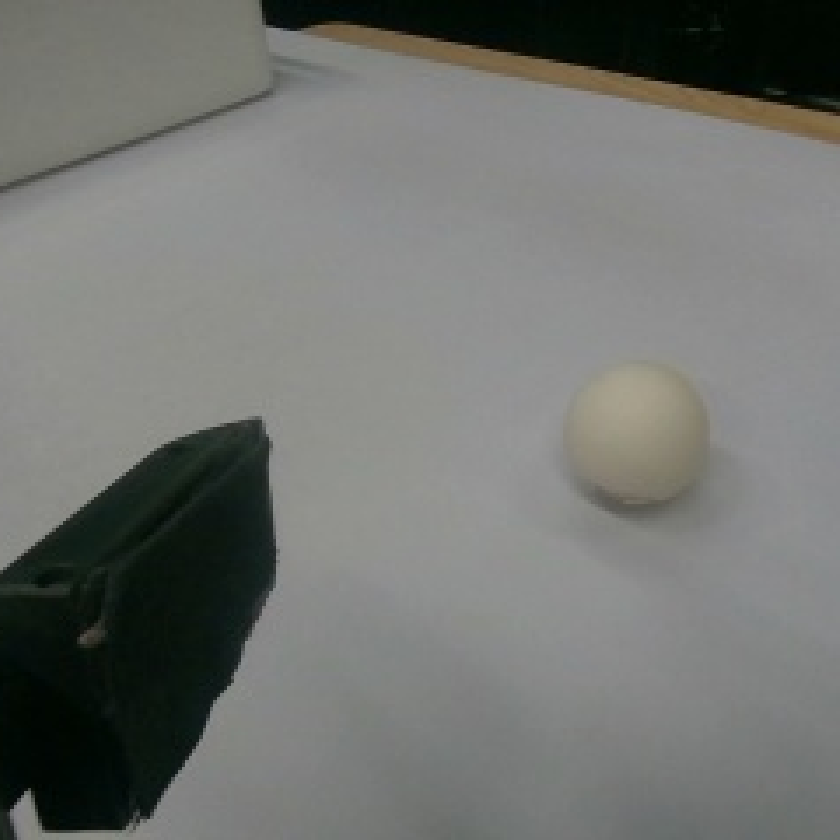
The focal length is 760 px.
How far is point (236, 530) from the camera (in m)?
0.08
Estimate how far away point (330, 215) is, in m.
0.37
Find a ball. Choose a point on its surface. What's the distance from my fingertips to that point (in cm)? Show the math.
Where the fingertips would meet: pixel (580, 463), depth ≈ 11.2 cm
Ball: pixel (638, 428), depth ≈ 19.5 cm
Ahead = object depth − fingertip depth = 19.5 − 11.2 = 8.3 cm
Right of the fingertips ≈ 2.1 cm
Down from the fingertips ≈ -0.4 cm
Total distance = √(ahead² + right² + down²) = √(8.3² + 2.1² + (-0.4)²) = 8.6 cm
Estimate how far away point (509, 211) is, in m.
0.36
